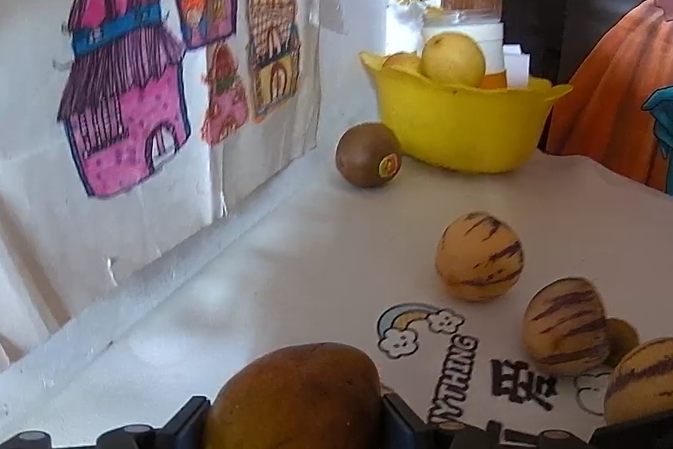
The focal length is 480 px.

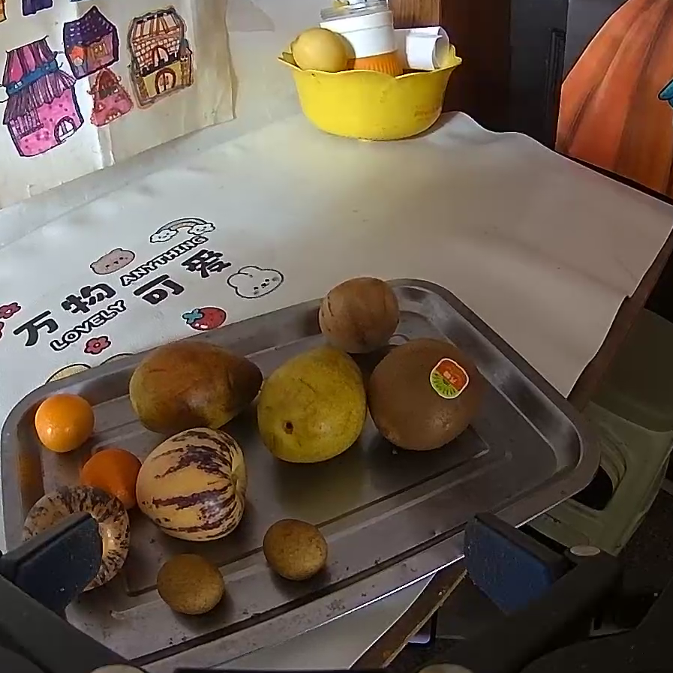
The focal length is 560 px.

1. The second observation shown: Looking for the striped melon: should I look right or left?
Left.
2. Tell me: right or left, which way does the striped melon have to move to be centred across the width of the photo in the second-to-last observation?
Left.
